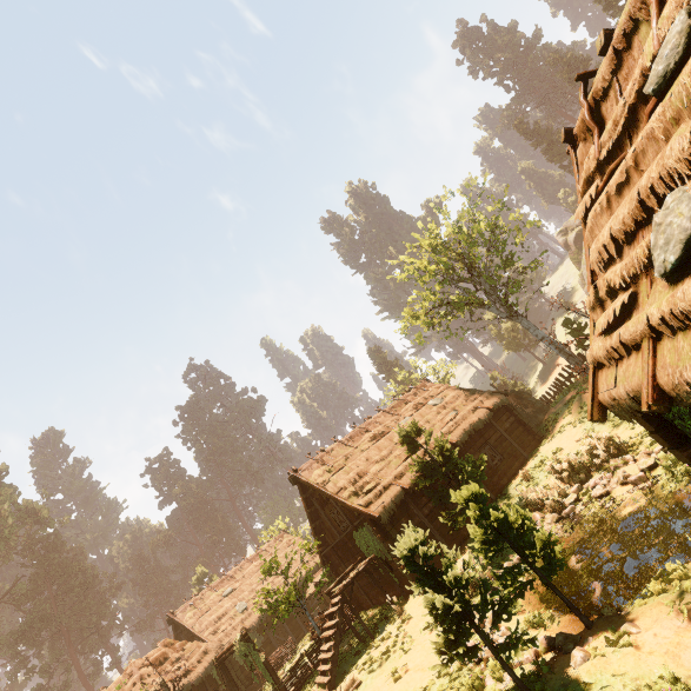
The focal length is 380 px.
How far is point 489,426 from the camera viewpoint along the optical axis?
21964mm

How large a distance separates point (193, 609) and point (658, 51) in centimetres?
3865

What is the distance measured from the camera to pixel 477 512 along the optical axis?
8.48 m

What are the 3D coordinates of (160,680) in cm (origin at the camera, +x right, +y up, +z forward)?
(-1025, -1873, 2110)

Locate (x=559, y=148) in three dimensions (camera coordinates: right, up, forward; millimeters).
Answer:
(30707, 28003, 53263)

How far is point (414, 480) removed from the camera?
16.7 metres

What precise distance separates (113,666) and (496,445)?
2425 inches

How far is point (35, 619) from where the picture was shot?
44497 mm

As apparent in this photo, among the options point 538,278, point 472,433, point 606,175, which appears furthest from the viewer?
point 538,278

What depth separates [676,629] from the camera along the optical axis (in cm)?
636

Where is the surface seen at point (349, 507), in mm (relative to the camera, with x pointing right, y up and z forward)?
(204, -7548, 17386)

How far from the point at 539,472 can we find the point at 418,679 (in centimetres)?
1101

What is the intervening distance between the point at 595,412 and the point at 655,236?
3.57 meters

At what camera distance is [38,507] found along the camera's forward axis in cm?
5322

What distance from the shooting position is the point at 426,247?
26267 mm

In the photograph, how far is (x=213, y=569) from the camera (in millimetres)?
65319

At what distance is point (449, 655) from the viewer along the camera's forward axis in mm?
6900

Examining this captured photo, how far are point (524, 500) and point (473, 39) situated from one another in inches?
3331

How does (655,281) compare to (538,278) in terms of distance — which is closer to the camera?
(655,281)

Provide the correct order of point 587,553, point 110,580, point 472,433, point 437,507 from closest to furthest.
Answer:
point 587,553
point 437,507
point 472,433
point 110,580

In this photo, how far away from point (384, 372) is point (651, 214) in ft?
189

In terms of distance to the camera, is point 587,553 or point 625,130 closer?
point 625,130

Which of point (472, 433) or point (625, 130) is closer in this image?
point (625, 130)
